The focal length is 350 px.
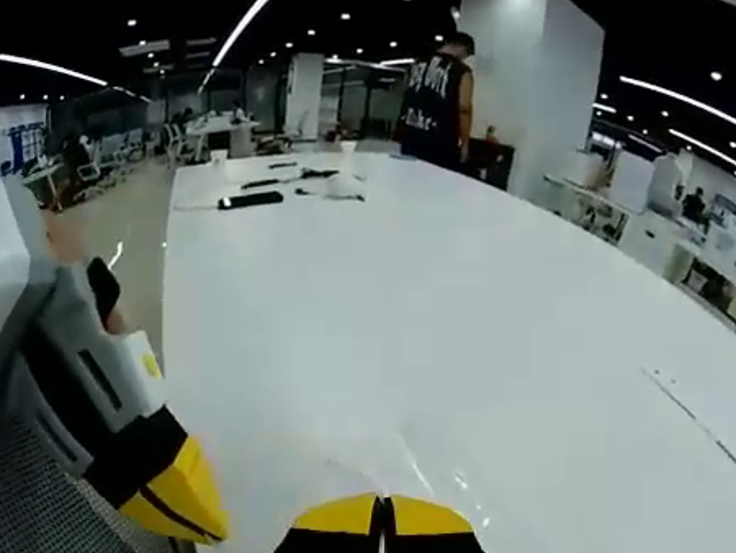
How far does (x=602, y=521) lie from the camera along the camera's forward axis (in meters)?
0.189

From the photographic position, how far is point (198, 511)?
10.7cm

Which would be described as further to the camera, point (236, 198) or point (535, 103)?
point (535, 103)

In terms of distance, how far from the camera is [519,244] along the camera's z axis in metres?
0.746

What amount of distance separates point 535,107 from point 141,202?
12.907ft

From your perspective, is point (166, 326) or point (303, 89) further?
point (303, 89)

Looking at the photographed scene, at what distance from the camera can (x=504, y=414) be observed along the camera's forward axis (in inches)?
11.94

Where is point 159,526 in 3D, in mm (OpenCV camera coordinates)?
(-97, 107, 103)

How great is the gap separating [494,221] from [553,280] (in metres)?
0.328

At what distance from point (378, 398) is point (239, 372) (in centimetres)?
14.5

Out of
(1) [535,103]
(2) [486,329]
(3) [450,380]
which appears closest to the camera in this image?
(3) [450,380]

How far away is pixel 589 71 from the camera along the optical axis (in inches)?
82.63

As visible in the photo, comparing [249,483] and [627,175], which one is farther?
[627,175]

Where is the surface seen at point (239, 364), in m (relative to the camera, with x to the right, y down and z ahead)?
(-0.136, 0.089, 0.337)

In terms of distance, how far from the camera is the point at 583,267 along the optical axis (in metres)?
0.691

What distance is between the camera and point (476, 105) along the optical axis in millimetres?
2490

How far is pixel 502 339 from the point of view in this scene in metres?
0.416

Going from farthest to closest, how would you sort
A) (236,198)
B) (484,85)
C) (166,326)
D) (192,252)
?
(484,85) > (236,198) > (192,252) > (166,326)

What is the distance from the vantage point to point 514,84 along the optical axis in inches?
85.30

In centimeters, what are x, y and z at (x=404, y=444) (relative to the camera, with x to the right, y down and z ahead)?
(3.1, 14.3, 26.8)

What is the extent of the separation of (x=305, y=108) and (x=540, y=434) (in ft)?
18.479

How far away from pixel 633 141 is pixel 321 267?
15.285 feet

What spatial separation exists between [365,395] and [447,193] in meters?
0.911
